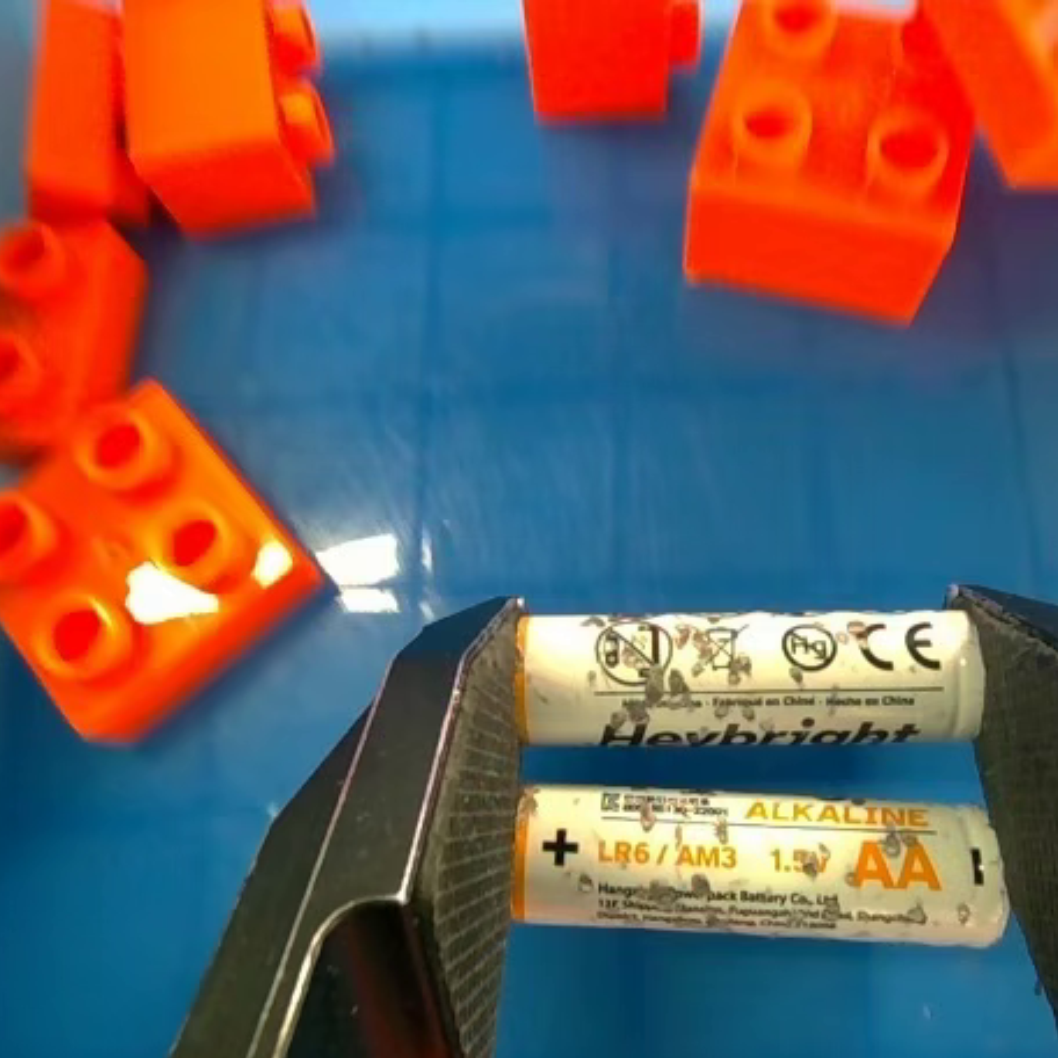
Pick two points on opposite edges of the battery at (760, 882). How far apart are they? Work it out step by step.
Physical span: about 1.4 cm
Opposite edges: (758, 933), (766, 796)
Apparent span = sqrt((766 - 758)^2 + (933 - 796)^2) = 137 px
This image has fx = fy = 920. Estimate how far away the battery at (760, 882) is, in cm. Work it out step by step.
Distance = focal length * physical span / apparent span = 920 * 1.4 / 137 = 9.4 cm
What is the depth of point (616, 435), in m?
0.119
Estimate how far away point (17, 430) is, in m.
0.110
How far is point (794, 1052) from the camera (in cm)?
9.8
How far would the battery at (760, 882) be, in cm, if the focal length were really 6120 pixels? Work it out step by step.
Distance = focal length * physical span / apparent span = 6120 * 1.4 / 137 = 62.5 cm
